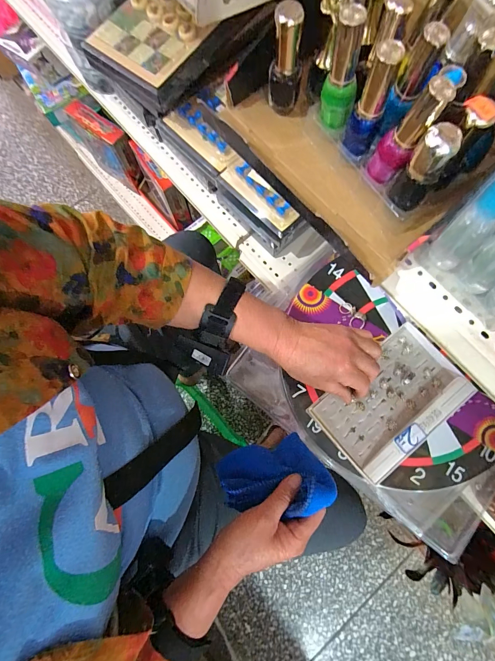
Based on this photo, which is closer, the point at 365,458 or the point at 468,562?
the point at 365,458

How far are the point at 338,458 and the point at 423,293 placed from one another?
25.0 centimetres

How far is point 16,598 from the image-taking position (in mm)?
179

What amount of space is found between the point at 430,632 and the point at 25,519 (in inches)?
45.09

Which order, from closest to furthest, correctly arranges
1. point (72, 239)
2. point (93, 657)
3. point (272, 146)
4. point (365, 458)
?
point (93, 657) < point (72, 239) < point (272, 146) < point (365, 458)

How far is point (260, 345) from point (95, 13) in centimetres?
54.7

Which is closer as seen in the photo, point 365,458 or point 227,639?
point 365,458

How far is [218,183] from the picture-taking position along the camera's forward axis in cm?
50.3

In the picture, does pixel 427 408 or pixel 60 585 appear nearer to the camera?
pixel 60 585

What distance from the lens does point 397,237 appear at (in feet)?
0.937

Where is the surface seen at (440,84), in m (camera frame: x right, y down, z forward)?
(0.129, -0.161, 0.216)

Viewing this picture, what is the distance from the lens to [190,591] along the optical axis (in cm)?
28.7

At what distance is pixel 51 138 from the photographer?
4.351ft

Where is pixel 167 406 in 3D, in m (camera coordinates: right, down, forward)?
(-0.099, 0.099, 0.398)

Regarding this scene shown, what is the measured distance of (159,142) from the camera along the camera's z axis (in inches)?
23.69

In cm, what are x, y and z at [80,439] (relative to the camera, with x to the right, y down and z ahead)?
(-13.1, 8.8, 25.0)

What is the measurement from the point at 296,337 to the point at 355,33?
9.81 inches

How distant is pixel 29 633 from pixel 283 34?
44.7cm

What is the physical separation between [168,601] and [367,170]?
0.449 meters

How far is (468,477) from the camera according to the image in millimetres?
389

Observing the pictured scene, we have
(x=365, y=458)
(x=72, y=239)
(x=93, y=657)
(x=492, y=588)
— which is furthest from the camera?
(x=492, y=588)

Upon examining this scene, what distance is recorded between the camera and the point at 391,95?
272 millimetres

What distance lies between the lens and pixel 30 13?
2.389ft
